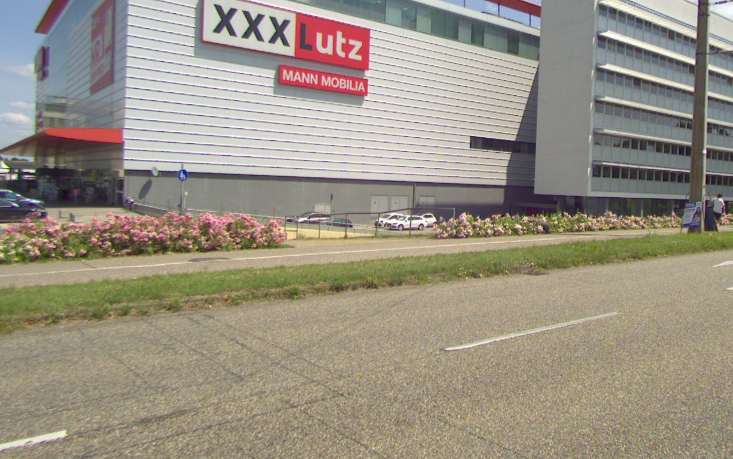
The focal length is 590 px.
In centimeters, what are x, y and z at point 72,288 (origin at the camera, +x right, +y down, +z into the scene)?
(-377, 72, 817)

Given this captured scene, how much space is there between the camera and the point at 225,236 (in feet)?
45.2

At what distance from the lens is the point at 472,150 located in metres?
74.4

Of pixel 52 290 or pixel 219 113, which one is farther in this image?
pixel 219 113

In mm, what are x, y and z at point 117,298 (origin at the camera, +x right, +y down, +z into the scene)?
(-3011, 791, 7685)

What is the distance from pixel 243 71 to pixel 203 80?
3.98m

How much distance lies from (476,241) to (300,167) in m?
47.5

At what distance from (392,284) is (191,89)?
50.2m

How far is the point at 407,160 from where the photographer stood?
69.0 meters

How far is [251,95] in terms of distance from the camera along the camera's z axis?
191ft

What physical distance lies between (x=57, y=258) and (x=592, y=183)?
58506 mm

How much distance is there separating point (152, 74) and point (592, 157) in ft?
145

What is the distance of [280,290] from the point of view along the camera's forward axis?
8643mm

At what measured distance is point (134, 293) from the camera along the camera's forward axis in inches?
312

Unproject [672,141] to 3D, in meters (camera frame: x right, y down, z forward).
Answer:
(38.17, -10.44, 70.11)

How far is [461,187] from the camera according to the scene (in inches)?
2917

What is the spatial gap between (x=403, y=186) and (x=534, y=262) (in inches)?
2274

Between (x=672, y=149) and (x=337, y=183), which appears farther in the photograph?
(x=672, y=149)

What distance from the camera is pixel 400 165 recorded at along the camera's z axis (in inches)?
2697

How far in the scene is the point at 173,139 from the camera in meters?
54.9

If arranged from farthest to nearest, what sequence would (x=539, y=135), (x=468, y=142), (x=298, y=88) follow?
(x=468, y=142) > (x=539, y=135) > (x=298, y=88)

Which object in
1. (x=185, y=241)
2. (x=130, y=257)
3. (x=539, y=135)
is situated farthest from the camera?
(x=539, y=135)

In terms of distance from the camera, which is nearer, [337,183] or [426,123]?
[337,183]
